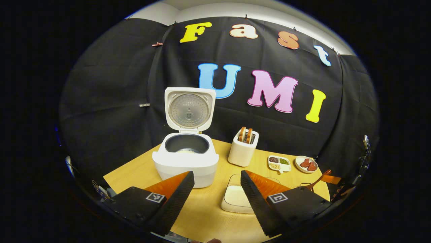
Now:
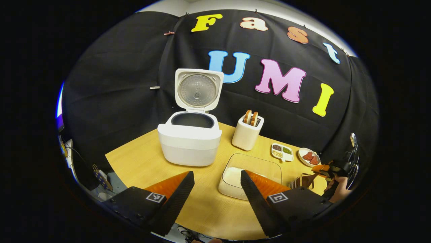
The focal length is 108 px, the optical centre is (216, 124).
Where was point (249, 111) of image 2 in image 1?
[243, 128]
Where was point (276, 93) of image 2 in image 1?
[268, 105]
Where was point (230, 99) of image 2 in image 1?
[223, 114]
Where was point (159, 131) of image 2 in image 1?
[154, 160]
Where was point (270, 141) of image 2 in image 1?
[266, 154]
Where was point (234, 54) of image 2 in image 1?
[224, 66]
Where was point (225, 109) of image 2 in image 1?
[218, 125]
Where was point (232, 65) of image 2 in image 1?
[222, 78]
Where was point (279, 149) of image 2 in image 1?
[276, 160]
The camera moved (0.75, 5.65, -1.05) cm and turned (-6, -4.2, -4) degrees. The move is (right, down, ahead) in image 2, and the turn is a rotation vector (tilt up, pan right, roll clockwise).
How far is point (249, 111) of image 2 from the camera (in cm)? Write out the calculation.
In image 1: (243, 128)
Lens distortion: small
Corrected for the turn = (243, 128) rotated by (6, 4.2, 4) degrees = (252, 119)
Disparity in y = 119 − 111 = 8 px, too small to triangulate
Estimated depth ≈ 57.0 cm
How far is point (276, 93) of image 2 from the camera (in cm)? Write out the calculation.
In image 1: (268, 105)
Lens distortion: too large to triangulate
Estimated depth ≈ 66.1 cm
